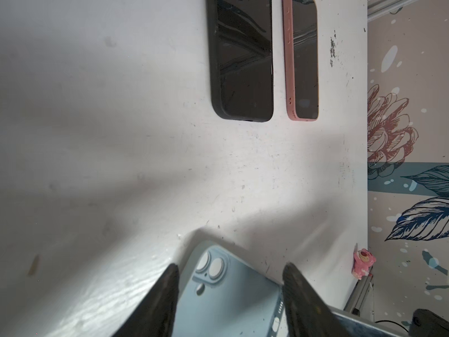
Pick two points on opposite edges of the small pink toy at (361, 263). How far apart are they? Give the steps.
Real span ≈ 6.4 cm
Opposite edges: (354, 276), (368, 251)
Span in the image = √((368 - 354)² + (276 - 251)²) = 29 px
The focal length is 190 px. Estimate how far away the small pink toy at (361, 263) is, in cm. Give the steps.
Distance from the camera = focal length × real span / span in the image = 190 × 6.4 / 29 = 41.9 cm
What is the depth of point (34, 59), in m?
0.082
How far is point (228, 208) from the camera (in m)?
0.163
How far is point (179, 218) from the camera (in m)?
0.131
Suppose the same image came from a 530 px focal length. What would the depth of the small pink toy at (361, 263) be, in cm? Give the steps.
Distance from the camera = focal length × real span / span in the image = 530 × 6.4 / 29 = 117.0 cm
